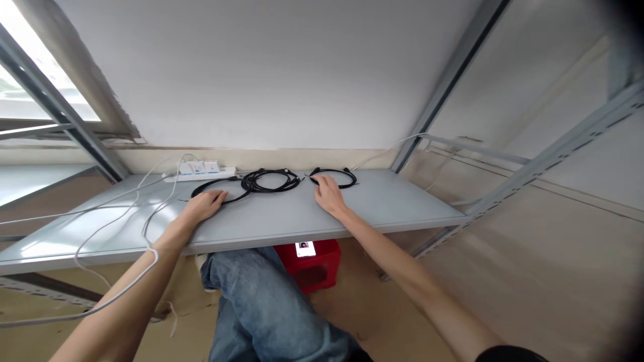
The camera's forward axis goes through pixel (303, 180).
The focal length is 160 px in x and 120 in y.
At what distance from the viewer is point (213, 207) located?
0.41m

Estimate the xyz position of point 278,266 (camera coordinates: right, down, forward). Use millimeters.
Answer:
(-71, 322, 449)

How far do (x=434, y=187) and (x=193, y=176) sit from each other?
0.99 metres

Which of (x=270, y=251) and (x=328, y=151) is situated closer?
(x=270, y=251)

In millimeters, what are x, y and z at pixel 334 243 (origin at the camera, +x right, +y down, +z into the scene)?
(128, 349, 664)

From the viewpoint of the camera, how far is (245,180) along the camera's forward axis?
1.888 feet

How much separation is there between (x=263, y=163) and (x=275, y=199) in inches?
10.18

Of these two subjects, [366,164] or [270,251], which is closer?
[270,251]

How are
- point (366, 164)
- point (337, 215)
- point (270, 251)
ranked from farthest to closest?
point (366, 164), point (270, 251), point (337, 215)

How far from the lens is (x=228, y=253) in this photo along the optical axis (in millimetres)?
413

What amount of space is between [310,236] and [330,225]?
0.204 feet

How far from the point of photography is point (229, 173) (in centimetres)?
60.3

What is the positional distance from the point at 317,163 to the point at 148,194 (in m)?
0.59

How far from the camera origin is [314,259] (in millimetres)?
629

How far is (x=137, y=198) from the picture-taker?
46.1 cm

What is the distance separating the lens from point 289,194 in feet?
1.70

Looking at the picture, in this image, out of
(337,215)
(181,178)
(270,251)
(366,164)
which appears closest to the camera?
(337,215)

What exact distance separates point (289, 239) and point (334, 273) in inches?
23.92

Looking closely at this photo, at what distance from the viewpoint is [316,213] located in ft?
1.44

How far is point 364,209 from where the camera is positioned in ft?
1.65

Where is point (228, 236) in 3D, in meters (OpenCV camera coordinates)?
(-0.168, 0.166, 0.355)

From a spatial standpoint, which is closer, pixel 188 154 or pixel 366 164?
pixel 188 154

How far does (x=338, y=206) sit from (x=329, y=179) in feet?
0.33
